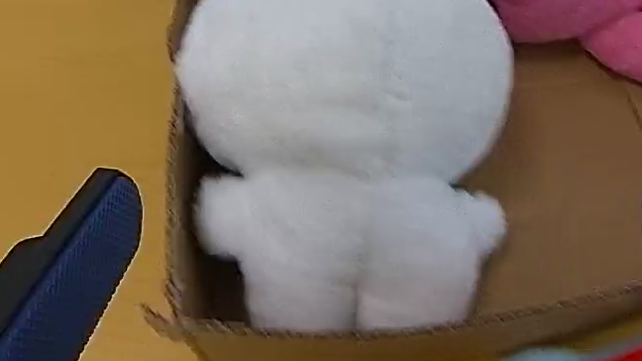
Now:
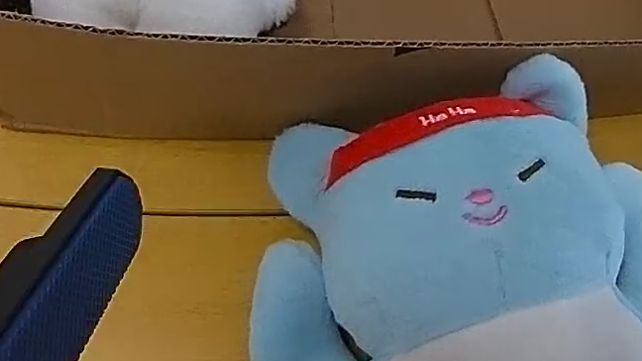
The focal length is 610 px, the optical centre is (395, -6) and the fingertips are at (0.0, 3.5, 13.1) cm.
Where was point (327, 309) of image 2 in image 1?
out of view
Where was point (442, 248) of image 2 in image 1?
out of view
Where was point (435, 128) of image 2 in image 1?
out of view
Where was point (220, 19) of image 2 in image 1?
[448, 272]
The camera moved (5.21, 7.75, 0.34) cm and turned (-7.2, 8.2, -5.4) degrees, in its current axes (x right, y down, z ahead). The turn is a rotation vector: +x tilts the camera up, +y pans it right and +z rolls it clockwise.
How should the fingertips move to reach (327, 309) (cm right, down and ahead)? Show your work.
Match in image 1: out of view, so can't triangulate
Depth ≈ 20.5 cm
Right of the camera ≈ -2.5 cm
Down from the camera ≈ 11.8 cm
From the fingertips = (right, down, depth) - fingertips = (-2.5, 11.8, 20.5) - (0.0, 3.5, 13.1) = (-2.5, 8.3, 7.4) cm
Is that point where the fingertips would close? no
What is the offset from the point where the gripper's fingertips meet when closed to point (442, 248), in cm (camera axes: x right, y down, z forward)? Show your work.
Match in image 1: out of view, so can't triangulate
Depth ≈ 18.1 cm
Right of the camera ≈ 1.5 cm
Down from the camera ≈ 8.0 cm
From the fingertips = (right, down, depth) - fingertips = (1.5, 8.0, 18.1) - (0.0, 3.5, 13.1) = (1.5, 4.5, 5.0) cm
Is that point where the fingertips would close? no
